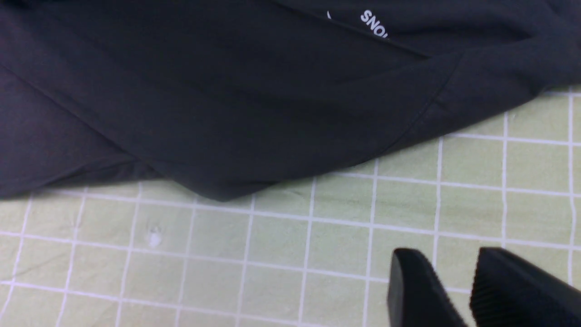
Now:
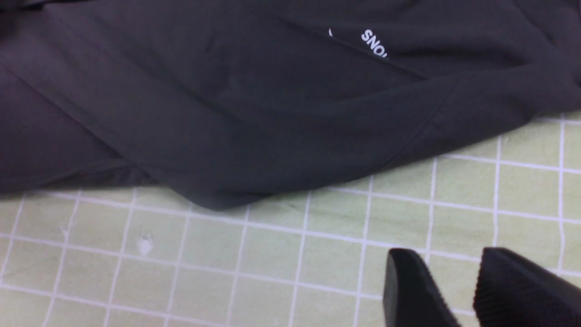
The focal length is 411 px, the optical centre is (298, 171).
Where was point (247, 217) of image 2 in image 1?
[252, 206]
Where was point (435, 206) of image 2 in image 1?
[442, 187]
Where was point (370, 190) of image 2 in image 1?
[375, 173]
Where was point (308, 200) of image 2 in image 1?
[314, 187]
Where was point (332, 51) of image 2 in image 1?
[331, 34]
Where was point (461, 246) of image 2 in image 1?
[470, 226]
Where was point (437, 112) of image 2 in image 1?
[441, 91]
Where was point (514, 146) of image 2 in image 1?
[521, 121]
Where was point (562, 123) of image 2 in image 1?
[570, 96]
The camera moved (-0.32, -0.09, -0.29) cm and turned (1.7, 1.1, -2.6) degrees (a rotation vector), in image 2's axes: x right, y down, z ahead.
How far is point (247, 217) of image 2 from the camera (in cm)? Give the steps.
Same point in image 1: (252, 206)
Lens distortion: small
Without the rotation = (252, 206) rotated by (-1.7, -1.1, 2.6) degrees = (242, 216)
Parallax in x = 242 - 247 = -5 px, too small to triangulate
Depth ~ 33.7 cm
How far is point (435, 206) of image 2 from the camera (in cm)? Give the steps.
Same point in image 1: (442, 187)
Lens distortion: small
Without the rotation = (442, 187) rotated by (-1.7, -1.1, 2.6) degrees = (432, 205)
Parallax in x = 432 - 435 = -3 px, too small to triangulate
Depth ~ 32.9 cm
